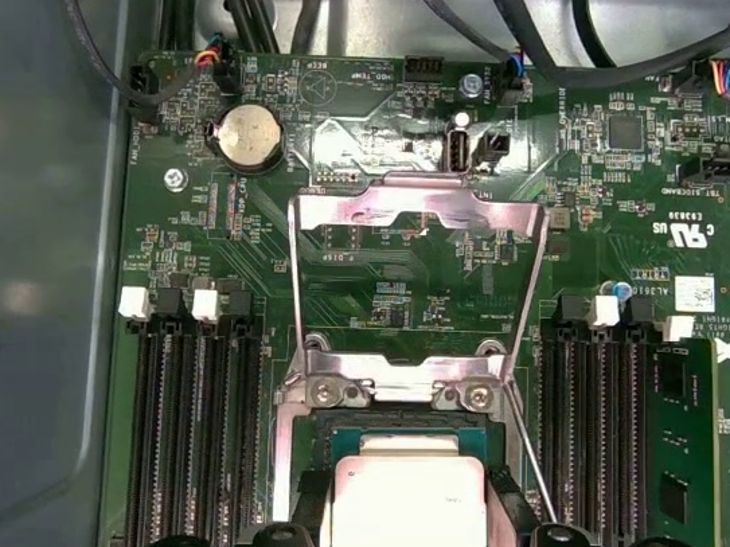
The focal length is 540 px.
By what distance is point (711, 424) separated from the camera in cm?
13.4

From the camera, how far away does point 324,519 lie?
0.126 metres

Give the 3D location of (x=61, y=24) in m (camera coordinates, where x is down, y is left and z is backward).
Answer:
(-0.065, 0.080, -0.140)

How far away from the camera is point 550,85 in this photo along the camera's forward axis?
6.91 inches

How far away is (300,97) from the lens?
175 millimetres

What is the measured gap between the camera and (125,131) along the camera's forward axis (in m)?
0.173

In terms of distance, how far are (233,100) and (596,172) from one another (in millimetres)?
121

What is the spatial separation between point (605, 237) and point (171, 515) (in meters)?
0.160

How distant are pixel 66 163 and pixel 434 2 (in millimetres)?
105

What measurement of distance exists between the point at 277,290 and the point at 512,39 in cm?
12.4

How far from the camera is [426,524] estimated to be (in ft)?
0.488

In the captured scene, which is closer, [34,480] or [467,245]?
[34,480]

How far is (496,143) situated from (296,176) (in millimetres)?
64

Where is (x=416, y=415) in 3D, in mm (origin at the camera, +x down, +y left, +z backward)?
(42, -15, -158)

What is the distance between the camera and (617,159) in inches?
6.82

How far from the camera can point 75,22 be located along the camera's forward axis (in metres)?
0.138

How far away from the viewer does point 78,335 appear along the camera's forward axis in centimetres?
15.3

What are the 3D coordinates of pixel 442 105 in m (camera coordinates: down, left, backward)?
(-0.055, -0.026, -0.175)

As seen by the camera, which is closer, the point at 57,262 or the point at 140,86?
the point at 57,262

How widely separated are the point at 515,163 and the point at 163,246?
0.382 feet
